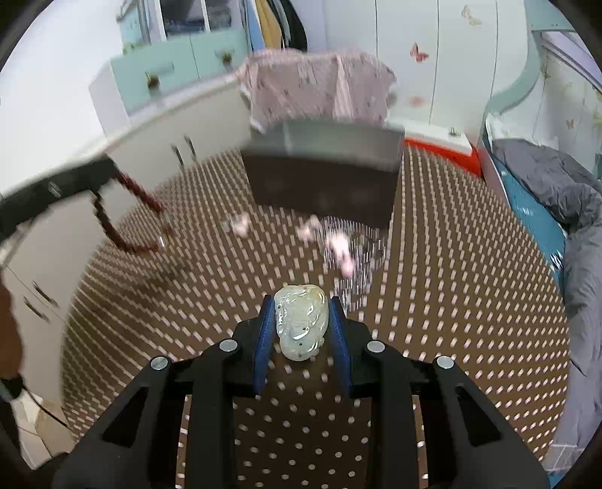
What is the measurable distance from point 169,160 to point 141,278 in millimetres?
696

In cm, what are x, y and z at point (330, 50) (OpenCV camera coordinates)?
(20.2, -127.4, 111.9)

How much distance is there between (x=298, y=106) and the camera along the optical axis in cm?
89.3

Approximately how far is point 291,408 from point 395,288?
0.364ft

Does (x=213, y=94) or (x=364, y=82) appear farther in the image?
(x=364, y=82)

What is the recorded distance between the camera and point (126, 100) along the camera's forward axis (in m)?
0.53

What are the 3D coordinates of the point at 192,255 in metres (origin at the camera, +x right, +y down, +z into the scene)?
(-0.103, 0.010, 0.206)

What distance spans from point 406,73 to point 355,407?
65.66 inches

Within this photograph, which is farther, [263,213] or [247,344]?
[263,213]

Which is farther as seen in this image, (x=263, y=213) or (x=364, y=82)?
(x=364, y=82)

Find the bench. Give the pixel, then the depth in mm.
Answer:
[470,300], 143 mm

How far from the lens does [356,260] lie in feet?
0.60

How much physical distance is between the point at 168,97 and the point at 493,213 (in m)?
1.04

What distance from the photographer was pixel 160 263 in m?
0.20

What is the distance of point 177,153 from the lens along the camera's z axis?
718mm

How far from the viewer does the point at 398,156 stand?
0.548 feet

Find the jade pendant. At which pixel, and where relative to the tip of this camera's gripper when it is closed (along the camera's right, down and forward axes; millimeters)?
[301, 322], offset (0, 2, -16)

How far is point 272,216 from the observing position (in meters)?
0.23

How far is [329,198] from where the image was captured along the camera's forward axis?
0.20m
